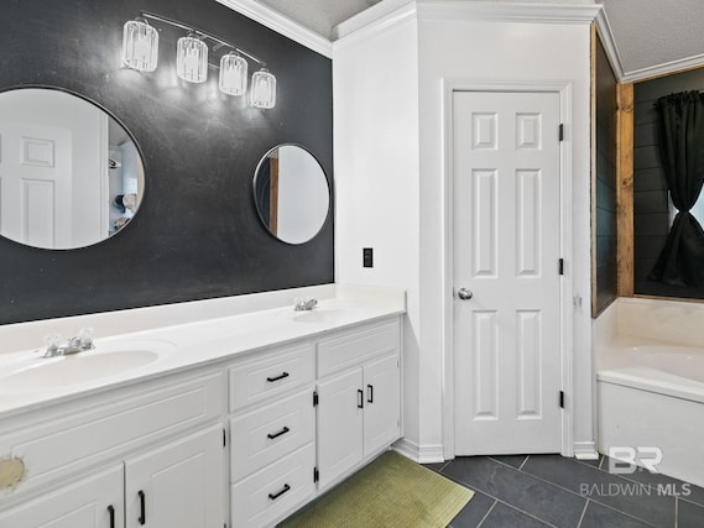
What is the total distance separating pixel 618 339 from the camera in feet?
9.95

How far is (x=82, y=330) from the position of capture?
4.42 ft

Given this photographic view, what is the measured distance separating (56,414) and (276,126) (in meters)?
1.73

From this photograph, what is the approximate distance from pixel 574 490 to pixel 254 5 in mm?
2985

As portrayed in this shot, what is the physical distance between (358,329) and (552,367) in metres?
1.17

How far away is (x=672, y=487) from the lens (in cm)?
189

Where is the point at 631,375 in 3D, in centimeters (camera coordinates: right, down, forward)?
(157, 63, 214)

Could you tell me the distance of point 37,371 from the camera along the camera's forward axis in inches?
45.4

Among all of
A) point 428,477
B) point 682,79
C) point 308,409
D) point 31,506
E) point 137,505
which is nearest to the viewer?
point 31,506

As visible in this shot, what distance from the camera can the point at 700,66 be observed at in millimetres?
2815

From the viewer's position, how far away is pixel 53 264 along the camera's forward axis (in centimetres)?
136

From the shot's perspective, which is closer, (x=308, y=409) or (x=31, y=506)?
(x=31, y=506)

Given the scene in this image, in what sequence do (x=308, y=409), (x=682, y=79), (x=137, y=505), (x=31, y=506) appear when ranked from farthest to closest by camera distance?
(x=682, y=79) > (x=308, y=409) > (x=137, y=505) > (x=31, y=506)

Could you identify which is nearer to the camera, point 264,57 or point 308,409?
point 308,409

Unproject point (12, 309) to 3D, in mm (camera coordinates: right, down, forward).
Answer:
(-1220, 164, 1269)

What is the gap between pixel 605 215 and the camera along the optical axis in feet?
8.49

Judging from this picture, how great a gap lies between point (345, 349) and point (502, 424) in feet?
3.57

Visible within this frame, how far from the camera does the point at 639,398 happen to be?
2077 mm

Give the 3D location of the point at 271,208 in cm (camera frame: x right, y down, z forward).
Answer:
(-47, -32, 211)

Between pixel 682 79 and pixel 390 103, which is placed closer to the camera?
pixel 390 103

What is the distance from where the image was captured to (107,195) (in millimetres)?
1475

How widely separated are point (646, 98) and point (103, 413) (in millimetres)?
4034

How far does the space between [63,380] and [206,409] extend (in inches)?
19.7
